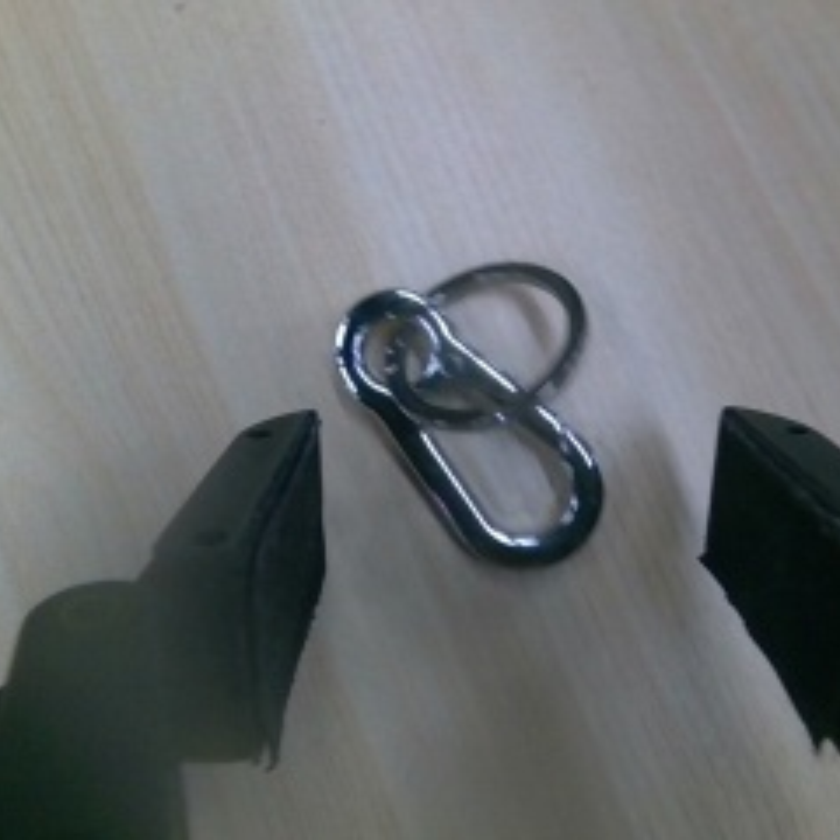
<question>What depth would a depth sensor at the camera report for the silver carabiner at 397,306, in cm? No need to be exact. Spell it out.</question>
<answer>twelve centimetres</answer>
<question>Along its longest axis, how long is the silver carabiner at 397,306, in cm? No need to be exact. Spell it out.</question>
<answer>five centimetres</answer>
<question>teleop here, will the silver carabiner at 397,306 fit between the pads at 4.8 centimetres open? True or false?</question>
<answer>true</answer>
